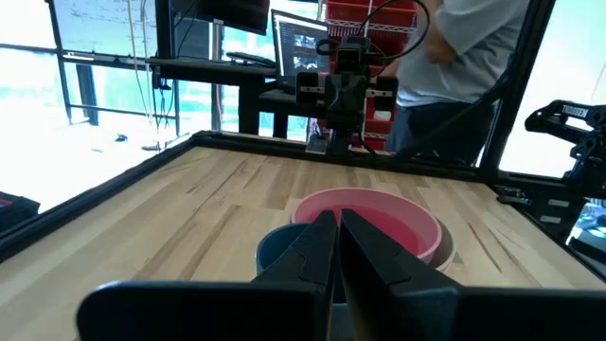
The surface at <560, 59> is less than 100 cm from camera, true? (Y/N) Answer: N
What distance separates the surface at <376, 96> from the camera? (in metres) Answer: Depth: 0.569 m.
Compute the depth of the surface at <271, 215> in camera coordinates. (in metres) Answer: I'd say 0.491 m.
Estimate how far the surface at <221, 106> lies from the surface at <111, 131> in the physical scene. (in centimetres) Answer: Approximately 143.7 cm.
